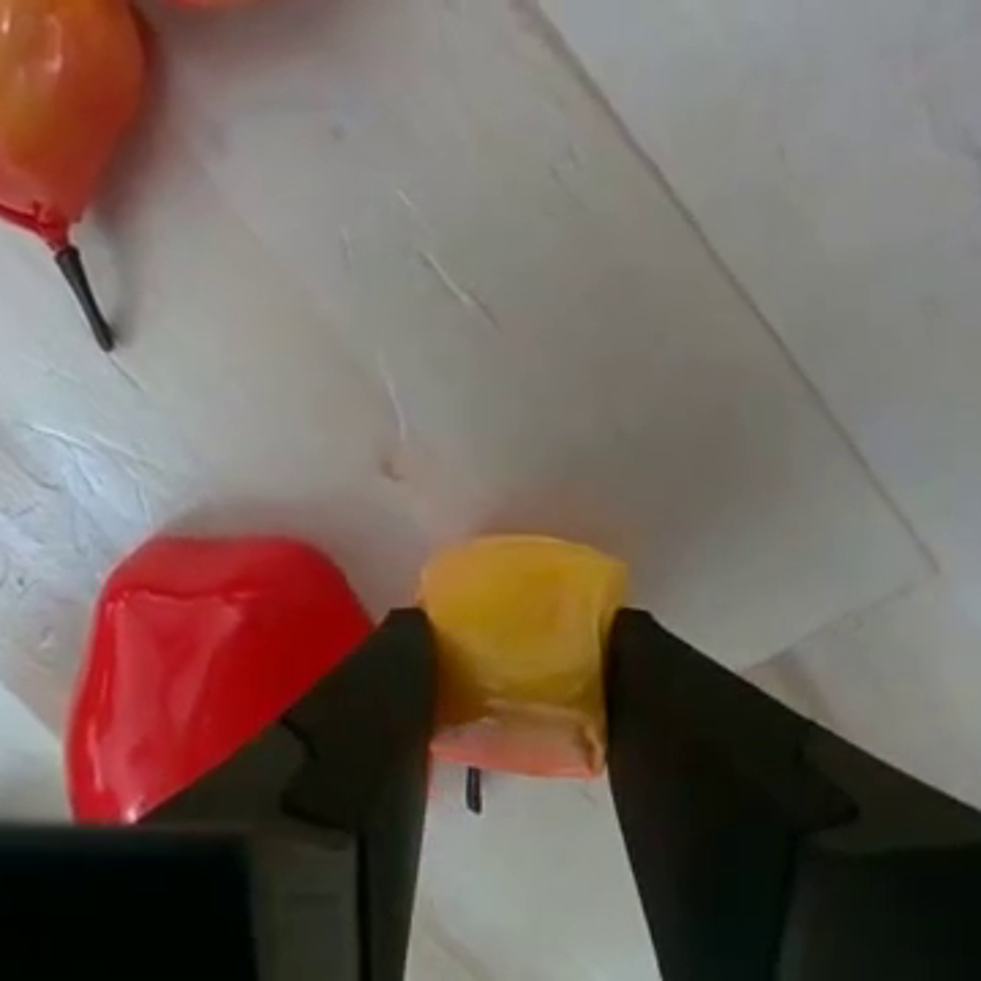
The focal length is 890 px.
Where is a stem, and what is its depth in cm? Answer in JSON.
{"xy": [83, 292], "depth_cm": 11.7}
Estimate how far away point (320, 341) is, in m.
0.117
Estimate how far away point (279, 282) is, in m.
0.115
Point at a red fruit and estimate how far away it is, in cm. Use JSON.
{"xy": [205, 698], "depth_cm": 11.7}
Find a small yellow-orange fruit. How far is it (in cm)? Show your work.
Position in the image: (516, 652)
Edge pixels: (508, 771), (525, 535)
Size in pixels = sqrt((525 - 508)^2 + (771 - 535)^2) = 237 px
True size ≈ 2.8 cm
Depth = focal length * true size / size in pixels = 890 * 2.8 / 237 = 10.5 cm
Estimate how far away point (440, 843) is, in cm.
14.6
